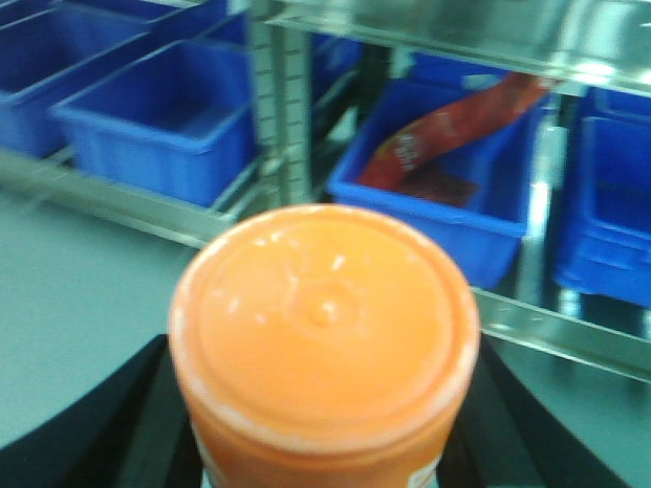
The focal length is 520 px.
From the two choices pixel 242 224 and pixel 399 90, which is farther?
pixel 399 90

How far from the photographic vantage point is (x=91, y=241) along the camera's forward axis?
4.463 feet

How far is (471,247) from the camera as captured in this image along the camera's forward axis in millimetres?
989

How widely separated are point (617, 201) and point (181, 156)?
1.008 metres

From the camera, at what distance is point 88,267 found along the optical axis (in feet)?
4.116

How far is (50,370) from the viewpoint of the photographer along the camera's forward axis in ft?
3.512

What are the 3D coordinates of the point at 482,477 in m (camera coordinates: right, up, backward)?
(0.024, -0.036, -0.082)

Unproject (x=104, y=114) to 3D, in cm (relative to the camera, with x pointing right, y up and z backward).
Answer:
(-53.8, 31.5, -123.6)

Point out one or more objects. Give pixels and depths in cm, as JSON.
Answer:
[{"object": "orange-lidded jar", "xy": [324, 316], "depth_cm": 8.9}]

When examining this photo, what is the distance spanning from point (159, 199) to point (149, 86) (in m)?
0.360

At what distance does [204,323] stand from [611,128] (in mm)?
1325

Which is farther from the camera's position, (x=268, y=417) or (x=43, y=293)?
(x=43, y=293)

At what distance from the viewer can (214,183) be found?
1.148 m

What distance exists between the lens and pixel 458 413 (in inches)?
3.72

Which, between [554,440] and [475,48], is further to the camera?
[475,48]

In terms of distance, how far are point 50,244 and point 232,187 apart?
1.772ft

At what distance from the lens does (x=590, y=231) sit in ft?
3.063

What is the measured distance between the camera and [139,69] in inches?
51.32
